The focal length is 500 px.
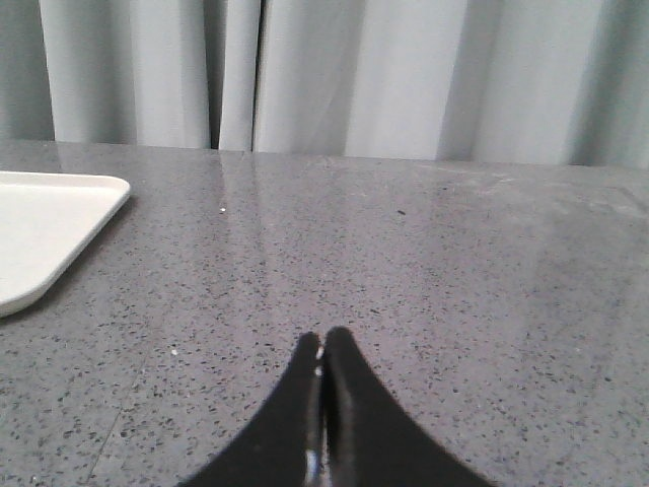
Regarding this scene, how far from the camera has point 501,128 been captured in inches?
25.14

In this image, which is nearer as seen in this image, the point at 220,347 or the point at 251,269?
the point at 220,347

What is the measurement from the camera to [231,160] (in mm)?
582

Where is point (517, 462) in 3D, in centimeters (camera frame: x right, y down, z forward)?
(8.1, 9.5, 20.9)

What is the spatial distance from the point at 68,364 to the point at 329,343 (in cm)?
19.6

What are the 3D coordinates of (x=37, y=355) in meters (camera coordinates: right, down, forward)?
(-0.143, 0.062, 0.253)

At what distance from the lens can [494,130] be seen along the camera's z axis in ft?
2.10

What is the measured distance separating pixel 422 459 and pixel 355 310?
0.24m

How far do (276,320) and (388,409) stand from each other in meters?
0.22

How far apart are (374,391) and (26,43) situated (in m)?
0.68

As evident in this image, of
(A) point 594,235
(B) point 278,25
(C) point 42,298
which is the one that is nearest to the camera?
(C) point 42,298

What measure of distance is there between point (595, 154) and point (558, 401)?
0.51 meters

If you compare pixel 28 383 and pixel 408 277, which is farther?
pixel 408 277

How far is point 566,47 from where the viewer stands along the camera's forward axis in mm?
588

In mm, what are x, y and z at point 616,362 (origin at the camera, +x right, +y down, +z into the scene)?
(160, 71, 274)

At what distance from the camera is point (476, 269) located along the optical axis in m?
0.36

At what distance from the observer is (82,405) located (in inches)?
8.82

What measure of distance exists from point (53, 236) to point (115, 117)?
31.6 centimetres

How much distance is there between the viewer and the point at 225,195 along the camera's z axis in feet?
1.56

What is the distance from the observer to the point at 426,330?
29.1 centimetres

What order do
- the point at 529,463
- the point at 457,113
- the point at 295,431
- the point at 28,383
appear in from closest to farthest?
the point at 295,431 → the point at 529,463 → the point at 28,383 → the point at 457,113

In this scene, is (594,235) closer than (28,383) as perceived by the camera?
No

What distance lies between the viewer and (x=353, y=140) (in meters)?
0.64
